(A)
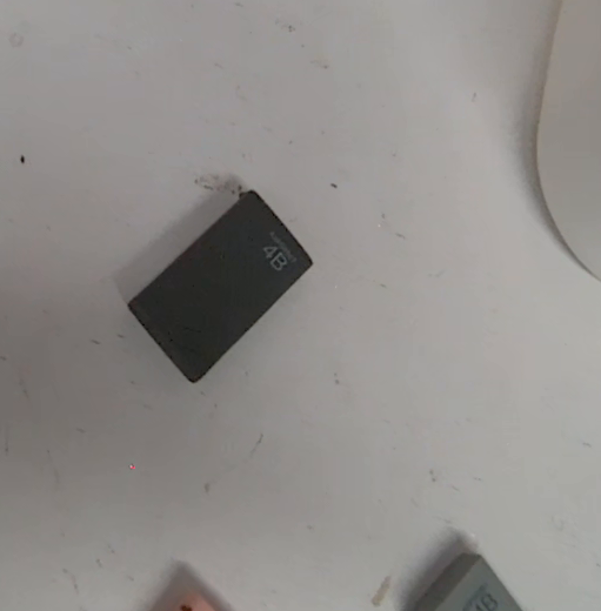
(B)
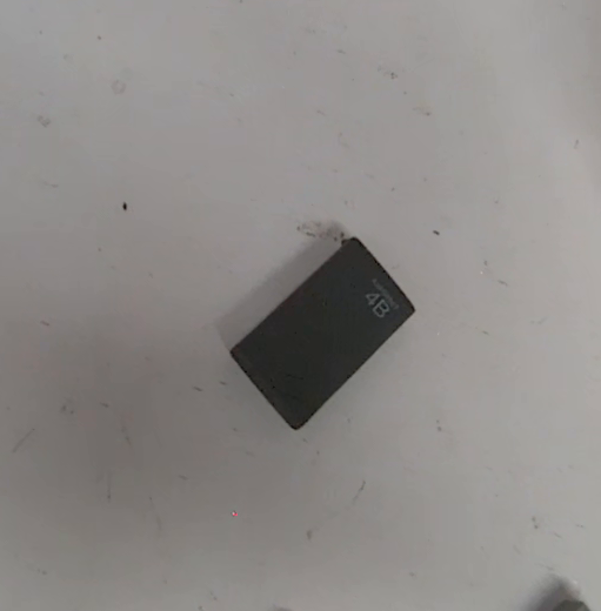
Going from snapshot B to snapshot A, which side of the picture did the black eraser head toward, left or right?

left

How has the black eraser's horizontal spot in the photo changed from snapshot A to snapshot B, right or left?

right

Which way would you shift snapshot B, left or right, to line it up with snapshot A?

left

